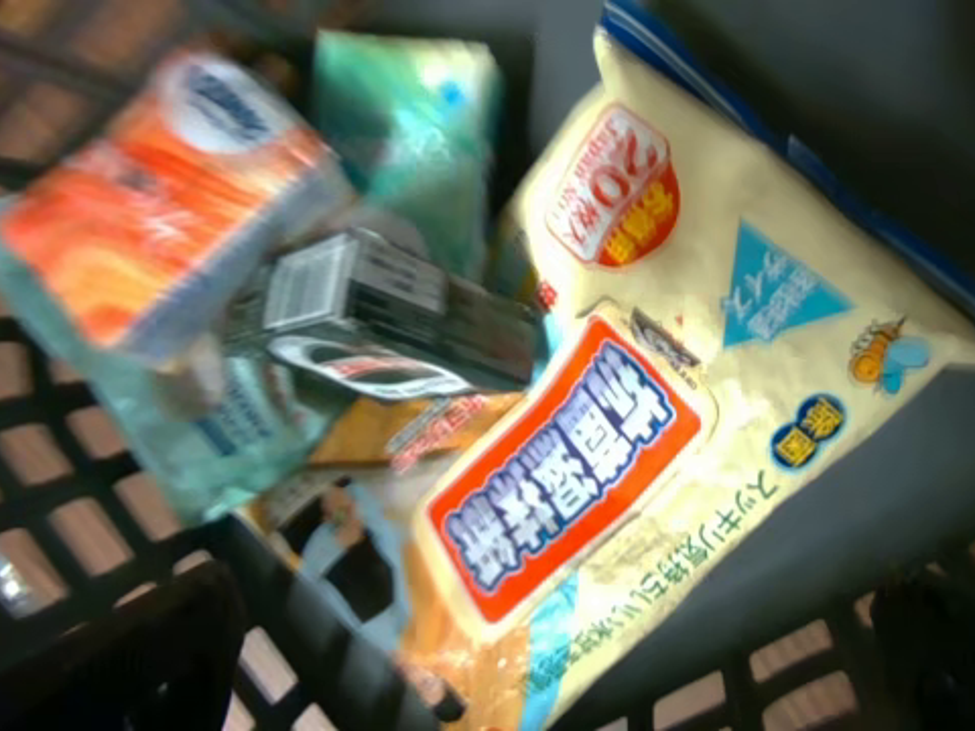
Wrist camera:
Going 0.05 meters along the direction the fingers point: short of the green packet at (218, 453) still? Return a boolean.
True
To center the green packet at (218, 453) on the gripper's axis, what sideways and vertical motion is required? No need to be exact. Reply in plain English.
Move 0.11 meters to the left and 0.05 meters down.
